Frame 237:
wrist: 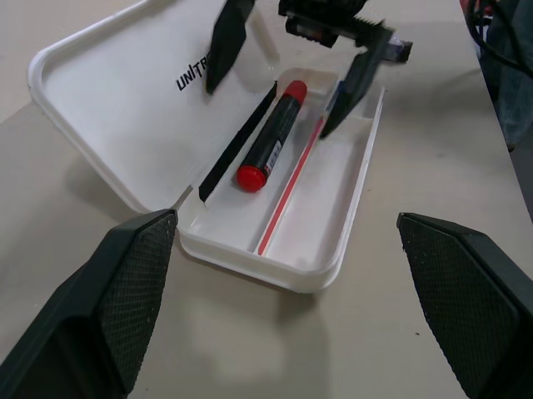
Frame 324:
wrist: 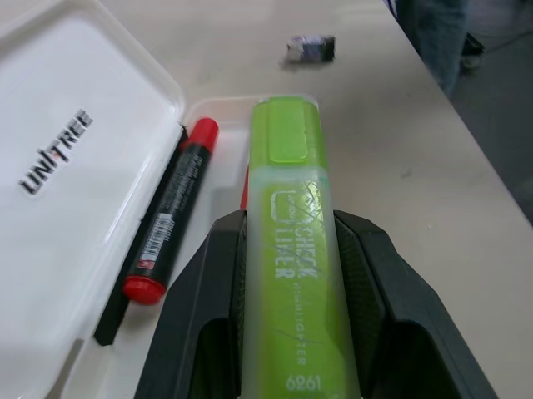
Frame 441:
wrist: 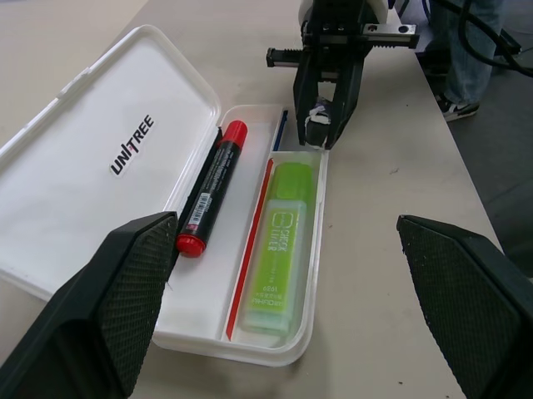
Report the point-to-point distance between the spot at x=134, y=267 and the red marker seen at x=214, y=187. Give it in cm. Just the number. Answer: 14.9
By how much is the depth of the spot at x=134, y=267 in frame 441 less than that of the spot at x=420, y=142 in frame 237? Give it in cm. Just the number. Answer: 16.0
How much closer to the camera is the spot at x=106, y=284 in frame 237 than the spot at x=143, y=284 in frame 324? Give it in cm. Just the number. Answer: 7.3
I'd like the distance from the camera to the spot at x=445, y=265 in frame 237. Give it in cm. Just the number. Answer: 7.7
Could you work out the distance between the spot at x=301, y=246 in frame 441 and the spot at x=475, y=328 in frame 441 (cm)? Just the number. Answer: 12.4
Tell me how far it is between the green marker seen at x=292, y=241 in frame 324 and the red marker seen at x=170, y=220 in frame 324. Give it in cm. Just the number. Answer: 8.8
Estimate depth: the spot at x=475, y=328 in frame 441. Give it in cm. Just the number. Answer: 6.7
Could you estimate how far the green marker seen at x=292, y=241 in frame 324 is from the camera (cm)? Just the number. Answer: 8.4
